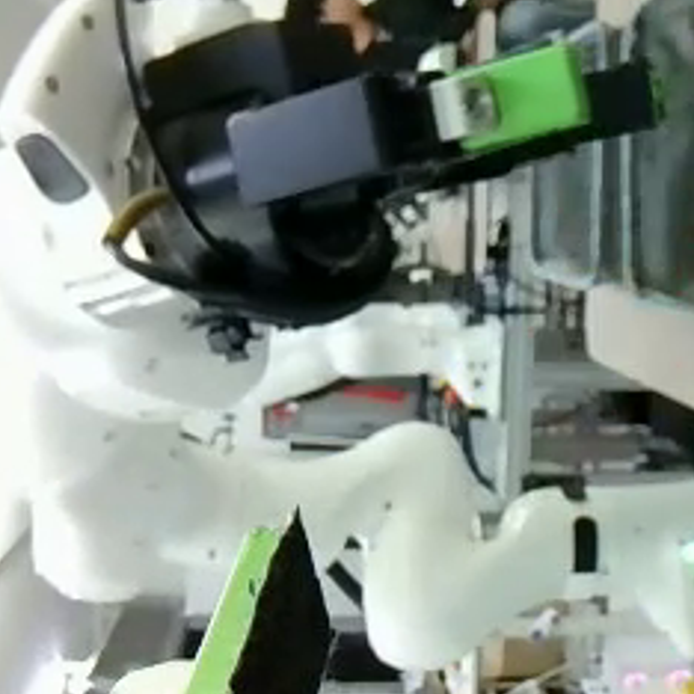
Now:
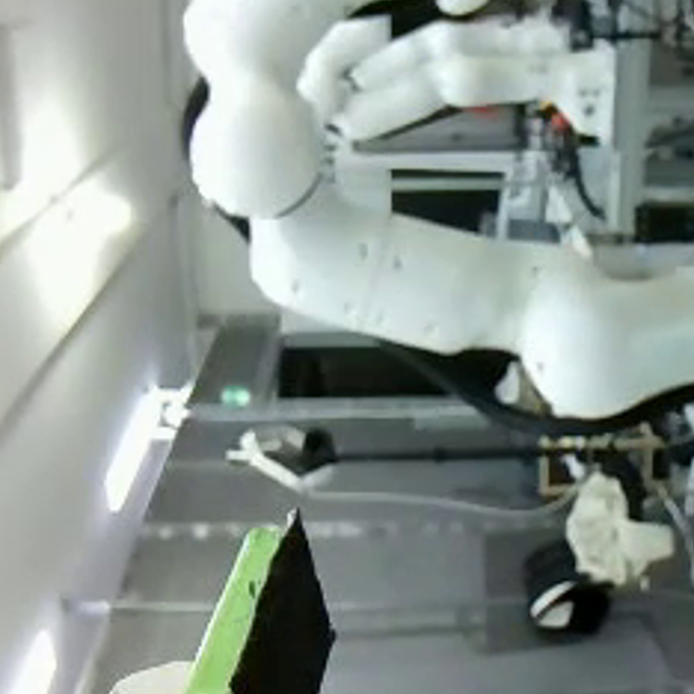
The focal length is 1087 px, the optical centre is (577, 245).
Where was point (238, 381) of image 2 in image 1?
[142, 657]
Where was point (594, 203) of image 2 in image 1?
[484, 475]
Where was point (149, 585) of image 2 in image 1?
out of view
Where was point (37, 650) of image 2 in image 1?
out of view
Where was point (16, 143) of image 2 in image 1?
out of view
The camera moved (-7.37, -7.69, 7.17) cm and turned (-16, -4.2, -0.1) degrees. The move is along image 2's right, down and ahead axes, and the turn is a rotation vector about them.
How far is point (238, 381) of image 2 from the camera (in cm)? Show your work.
In image 1: (142, 657)
Lens distortion: too large to triangulate
Estimated depth ≈ 524.8 cm
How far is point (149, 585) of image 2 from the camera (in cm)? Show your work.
In image 1: out of view, so can't triangulate
Estimated depth ≈ 393.7 cm
